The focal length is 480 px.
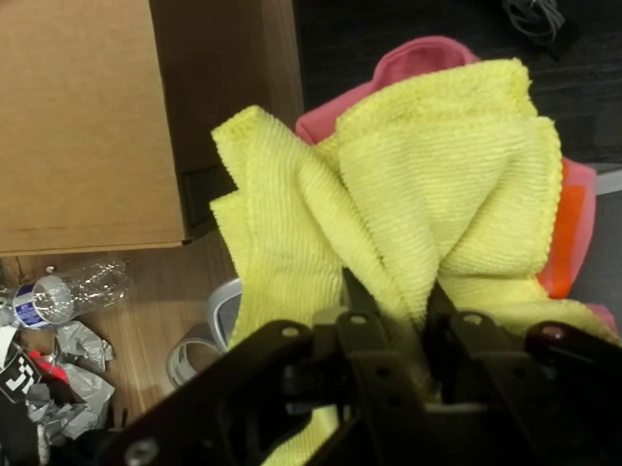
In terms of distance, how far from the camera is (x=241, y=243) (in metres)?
0.160

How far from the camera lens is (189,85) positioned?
0.329 meters

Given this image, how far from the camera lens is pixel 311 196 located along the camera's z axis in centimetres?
14.8

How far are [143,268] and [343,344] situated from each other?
1.864 ft

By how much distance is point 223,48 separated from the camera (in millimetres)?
401

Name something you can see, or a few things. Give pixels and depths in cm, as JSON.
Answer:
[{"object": "plastic bottle", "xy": [51, 299], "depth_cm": 62.5}, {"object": "yellow towel", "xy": [424, 169], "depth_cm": 14.0}]

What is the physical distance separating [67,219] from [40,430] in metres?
0.518

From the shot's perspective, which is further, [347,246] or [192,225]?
[192,225]

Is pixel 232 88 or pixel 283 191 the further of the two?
pixel 232 88

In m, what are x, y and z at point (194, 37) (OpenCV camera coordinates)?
(-0.084, -0.141, 0.341)

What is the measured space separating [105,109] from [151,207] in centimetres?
6.8

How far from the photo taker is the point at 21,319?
2.001 ft

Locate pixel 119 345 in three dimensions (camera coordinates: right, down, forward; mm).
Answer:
(-272, 161, 669)

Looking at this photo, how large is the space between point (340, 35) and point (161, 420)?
4.055 feet

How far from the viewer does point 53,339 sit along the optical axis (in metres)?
0.675

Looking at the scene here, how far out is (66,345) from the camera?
0.661 m

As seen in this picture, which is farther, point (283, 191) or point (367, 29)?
point (367, 29)

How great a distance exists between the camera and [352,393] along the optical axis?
0.096 m
